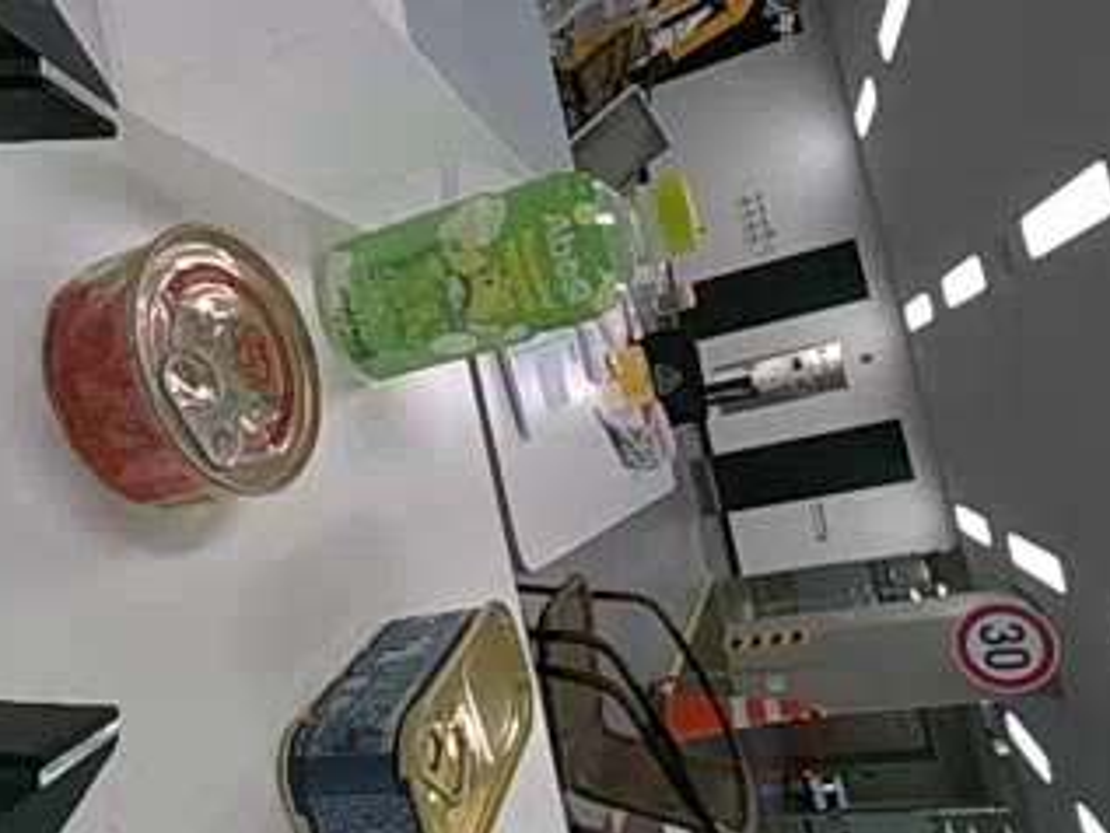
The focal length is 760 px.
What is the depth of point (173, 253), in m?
0.197
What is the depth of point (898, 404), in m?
6.581
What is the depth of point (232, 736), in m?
0.216
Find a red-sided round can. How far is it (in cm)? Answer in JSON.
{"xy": [180, 358], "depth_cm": 19.2}
